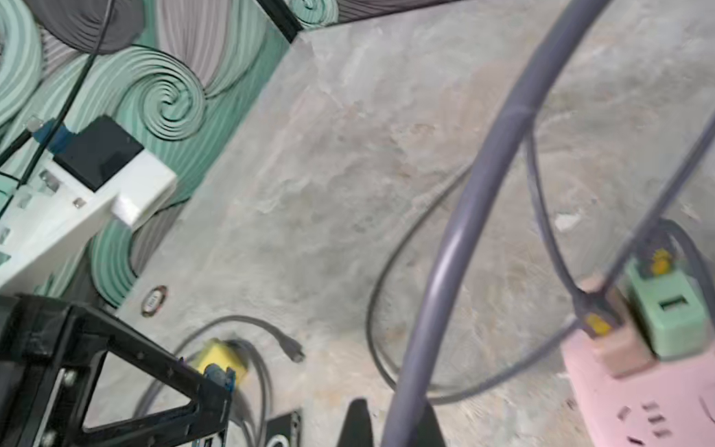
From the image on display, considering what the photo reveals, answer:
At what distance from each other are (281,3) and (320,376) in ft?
2.066

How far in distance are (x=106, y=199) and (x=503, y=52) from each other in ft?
1.452

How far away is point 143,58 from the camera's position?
678 mm

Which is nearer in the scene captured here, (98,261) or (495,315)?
(495,315)

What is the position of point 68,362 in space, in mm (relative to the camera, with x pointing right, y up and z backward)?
(-111, -48, -193)

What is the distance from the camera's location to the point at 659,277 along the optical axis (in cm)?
23.8

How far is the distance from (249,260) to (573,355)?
0.370 m

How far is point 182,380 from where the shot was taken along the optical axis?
0.219 meters

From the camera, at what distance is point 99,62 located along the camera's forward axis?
637 millimetres

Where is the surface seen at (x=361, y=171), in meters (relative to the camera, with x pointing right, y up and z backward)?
(0.007, 0.059, -0.535)

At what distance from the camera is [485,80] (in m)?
0.503

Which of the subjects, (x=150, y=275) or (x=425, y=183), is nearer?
(x=425, y=183)

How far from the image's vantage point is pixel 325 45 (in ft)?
2.435

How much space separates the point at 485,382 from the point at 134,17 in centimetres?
64.7

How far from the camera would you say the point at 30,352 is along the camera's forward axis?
0.185m

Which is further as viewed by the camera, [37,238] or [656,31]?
[656,31]

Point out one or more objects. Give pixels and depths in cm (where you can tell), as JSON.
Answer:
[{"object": "grey charging cable", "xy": [457, 214]}, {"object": "strip", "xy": [692, 421], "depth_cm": 24.3}]

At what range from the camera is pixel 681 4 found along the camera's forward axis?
41.2 centimetres
